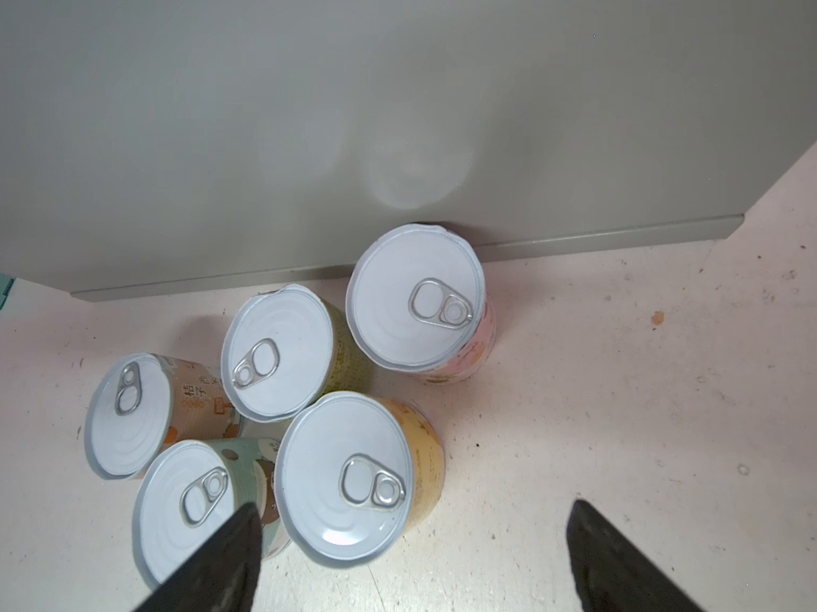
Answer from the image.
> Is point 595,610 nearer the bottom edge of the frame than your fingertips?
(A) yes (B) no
A
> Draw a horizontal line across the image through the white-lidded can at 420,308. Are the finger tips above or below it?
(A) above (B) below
B
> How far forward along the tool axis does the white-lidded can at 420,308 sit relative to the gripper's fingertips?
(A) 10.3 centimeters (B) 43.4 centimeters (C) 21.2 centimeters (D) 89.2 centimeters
A
